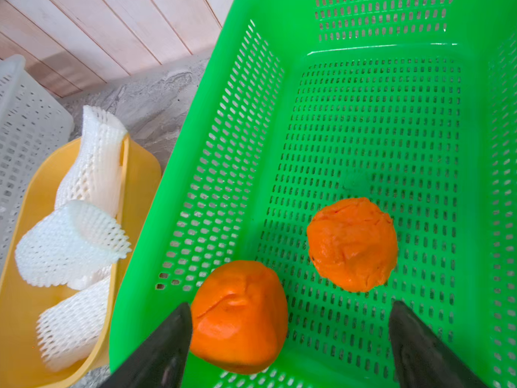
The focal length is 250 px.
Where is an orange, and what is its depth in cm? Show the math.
Pixel: (350, 230)
Edges: (309, 250), (397, 240)
Apparent size = sqrt((397 - 309)^2 + (250 - 240)^2) = 89 px
Physical size: about 6.3 cm
Distance from the camera = focal length * physical size / apparent size = 250 * 6.3 / 89 = 17.7 cm
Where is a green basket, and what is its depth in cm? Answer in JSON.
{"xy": [423, 82], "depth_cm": 25.1}
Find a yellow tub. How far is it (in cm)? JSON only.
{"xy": [14, 375], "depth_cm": 24.2}
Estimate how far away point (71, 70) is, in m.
0.477
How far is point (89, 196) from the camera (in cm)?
27.7
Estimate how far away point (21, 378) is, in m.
0.240
